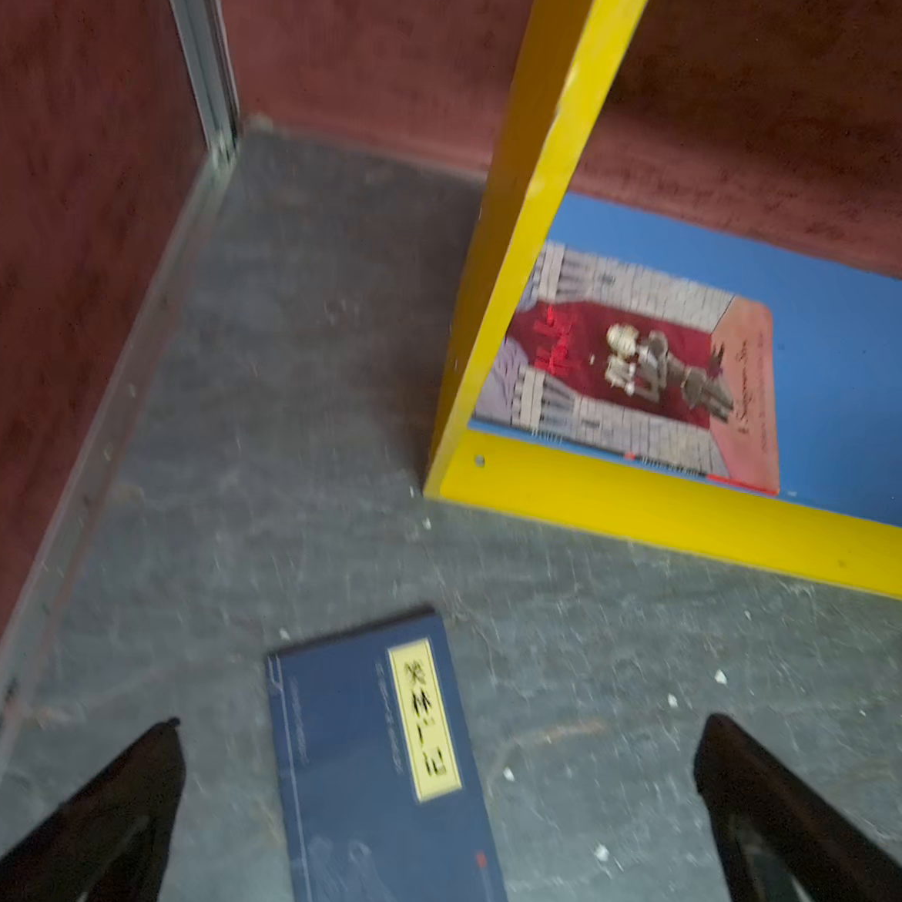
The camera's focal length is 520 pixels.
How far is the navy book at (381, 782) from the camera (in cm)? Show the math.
Real span ≈ 13.0 cm
Opposite edges: (282, 805), (473, 762)
Span in pixels = sqrt((473 - 282)^2 + (805 - 762)^2) = 196 px
Depth = focal length * real span / span in pixels = 520 * 13.0 / 196 = 34.5 cm
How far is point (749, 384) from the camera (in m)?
0.346
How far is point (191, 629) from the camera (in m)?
0.381
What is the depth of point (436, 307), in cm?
52.2
